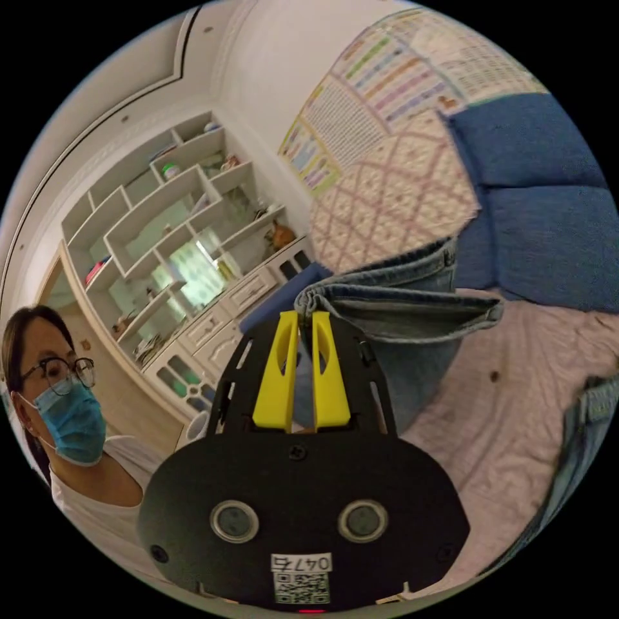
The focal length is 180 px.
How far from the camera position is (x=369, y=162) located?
556 millimetres

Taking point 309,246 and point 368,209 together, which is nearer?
point 368,209

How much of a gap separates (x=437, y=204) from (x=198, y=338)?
1751 mm

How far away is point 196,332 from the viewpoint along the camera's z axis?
136.3cm

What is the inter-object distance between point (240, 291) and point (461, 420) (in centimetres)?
153.7

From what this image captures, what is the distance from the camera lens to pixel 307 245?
165.1 cm

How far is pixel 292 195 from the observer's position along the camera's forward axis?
1.472m

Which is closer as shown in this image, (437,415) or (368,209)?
(437,415)

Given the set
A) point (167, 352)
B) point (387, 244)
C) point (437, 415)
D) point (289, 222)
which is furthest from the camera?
point (289, 222)

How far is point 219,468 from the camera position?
0.126 ft

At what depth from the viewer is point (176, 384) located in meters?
1.370

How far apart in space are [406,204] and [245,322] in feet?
3.652

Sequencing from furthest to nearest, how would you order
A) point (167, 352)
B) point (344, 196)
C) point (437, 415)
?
point (167, 352) > point (344, 196) > point (437, 415)

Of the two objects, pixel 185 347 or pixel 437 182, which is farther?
pixel 185 347

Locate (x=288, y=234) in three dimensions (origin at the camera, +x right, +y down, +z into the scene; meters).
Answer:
(-0.239, -0.812, 1.687)

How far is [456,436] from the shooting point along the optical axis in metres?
0.245

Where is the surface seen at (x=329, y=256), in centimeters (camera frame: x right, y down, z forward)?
(9.9, -35.9, 105.8)

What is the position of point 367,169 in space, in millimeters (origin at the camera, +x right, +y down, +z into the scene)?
(220, -591, 576)

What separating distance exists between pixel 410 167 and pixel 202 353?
1809 mm

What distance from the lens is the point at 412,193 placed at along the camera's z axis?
1.518ft

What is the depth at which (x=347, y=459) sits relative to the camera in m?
0.044

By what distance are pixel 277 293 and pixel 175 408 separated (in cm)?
158.2

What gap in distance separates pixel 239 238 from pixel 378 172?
1.426 m
